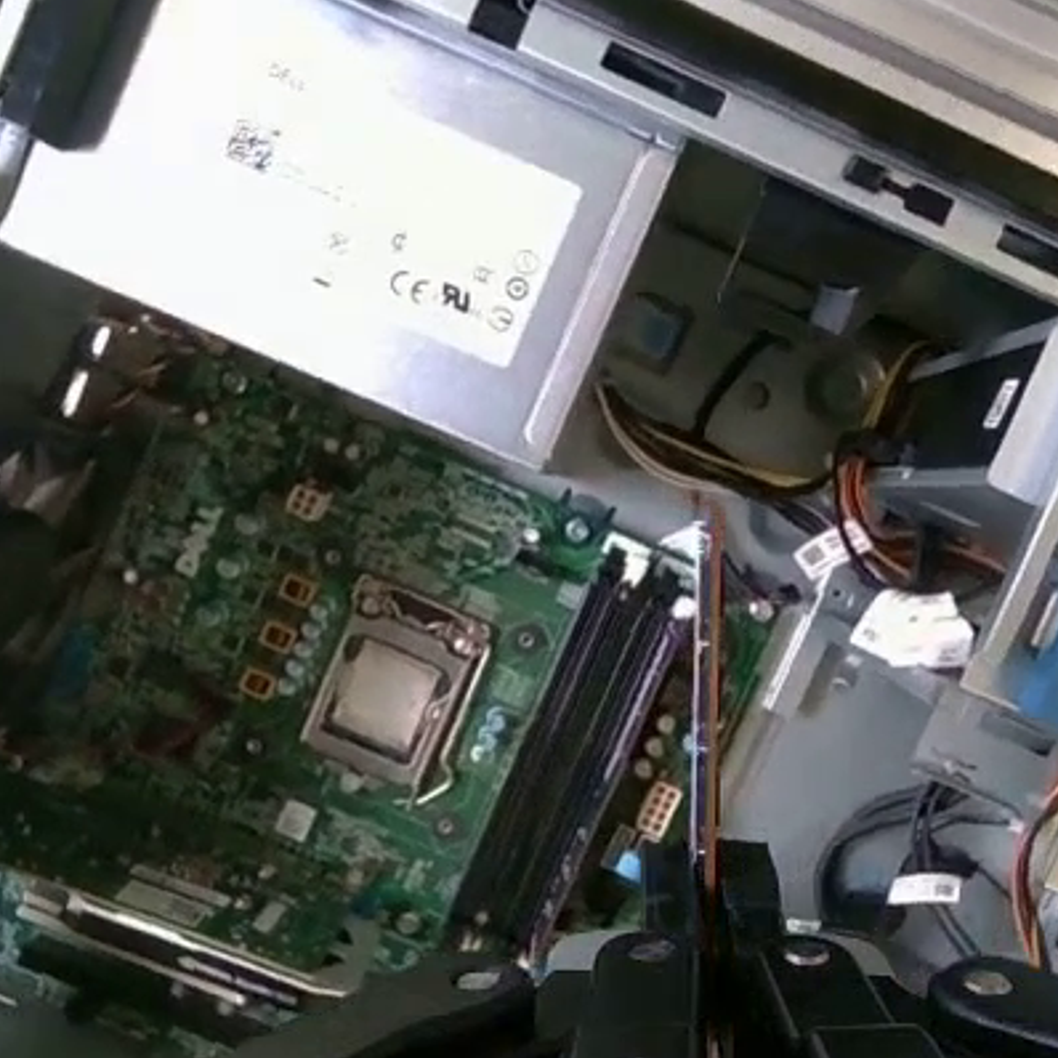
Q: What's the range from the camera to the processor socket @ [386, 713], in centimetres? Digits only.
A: 37.6
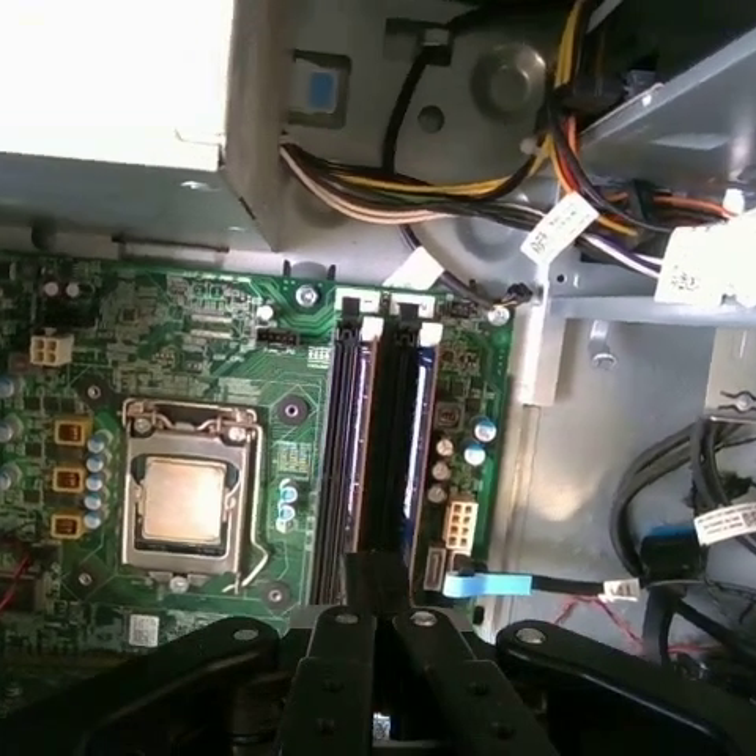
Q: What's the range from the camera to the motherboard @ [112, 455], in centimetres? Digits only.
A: 23.5
